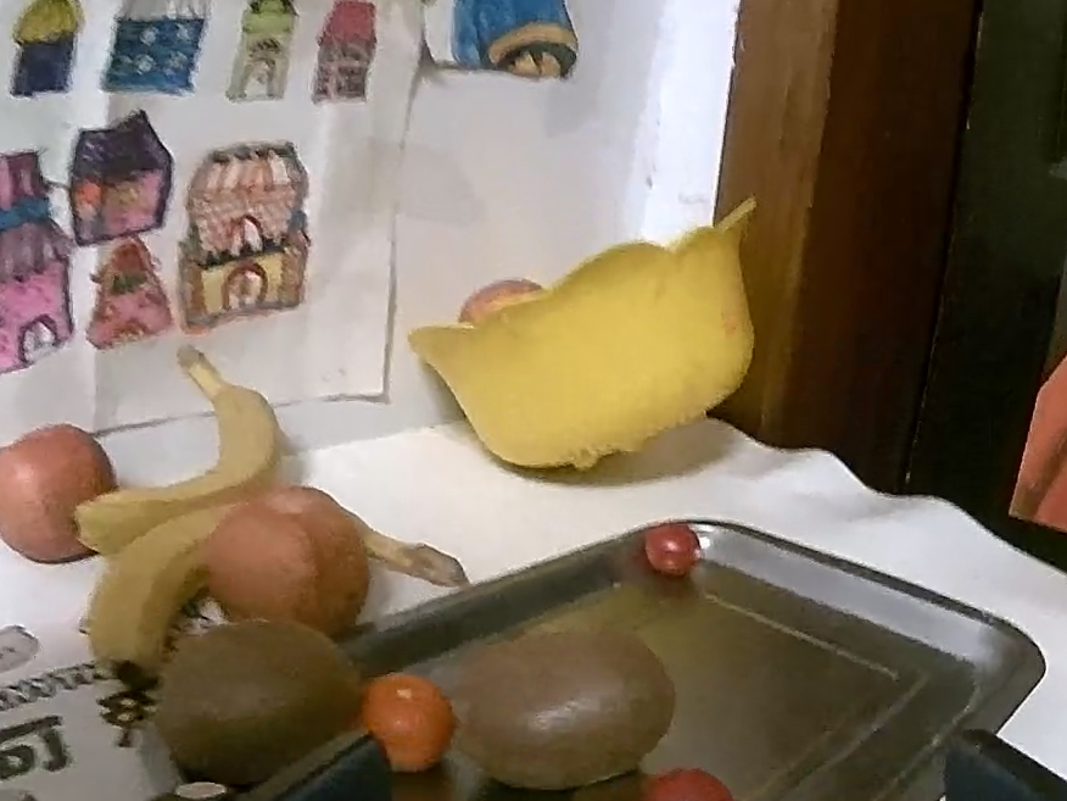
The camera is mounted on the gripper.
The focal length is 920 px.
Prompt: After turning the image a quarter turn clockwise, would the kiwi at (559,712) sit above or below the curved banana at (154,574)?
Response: below

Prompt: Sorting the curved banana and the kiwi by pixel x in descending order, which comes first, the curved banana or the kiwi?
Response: the kiwi

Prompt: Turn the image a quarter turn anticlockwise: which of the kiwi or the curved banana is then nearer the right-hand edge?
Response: the kiwi

